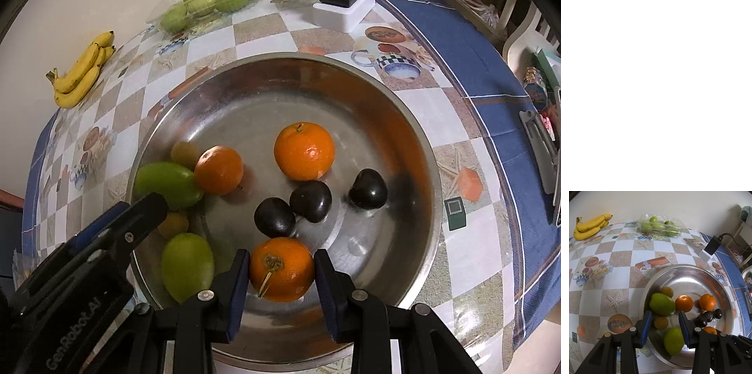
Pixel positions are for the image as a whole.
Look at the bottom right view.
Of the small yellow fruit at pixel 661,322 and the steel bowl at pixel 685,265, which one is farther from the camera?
the steel bowl
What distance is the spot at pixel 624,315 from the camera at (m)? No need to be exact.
0.15 metres
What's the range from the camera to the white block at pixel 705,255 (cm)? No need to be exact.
28 centimetres
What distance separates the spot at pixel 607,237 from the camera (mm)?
263 millimetres
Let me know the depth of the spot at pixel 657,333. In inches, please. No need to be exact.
6 inches
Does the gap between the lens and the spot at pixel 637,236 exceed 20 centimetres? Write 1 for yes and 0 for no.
1
